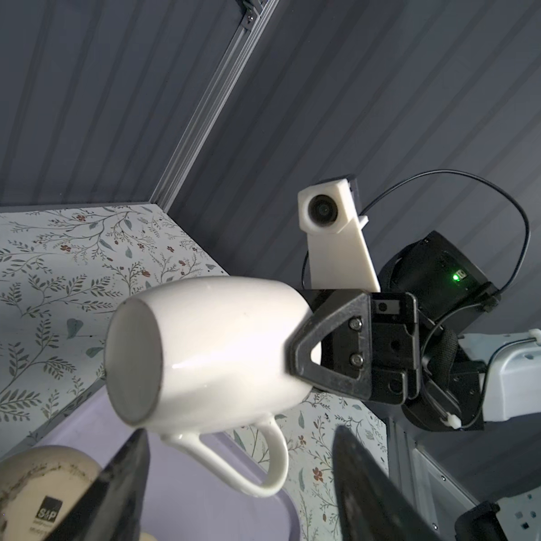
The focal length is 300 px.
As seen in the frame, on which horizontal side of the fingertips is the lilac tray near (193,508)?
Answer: left
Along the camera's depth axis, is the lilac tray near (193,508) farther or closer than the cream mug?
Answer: farther
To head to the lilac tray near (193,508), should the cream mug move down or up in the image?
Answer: down
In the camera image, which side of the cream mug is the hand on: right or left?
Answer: right
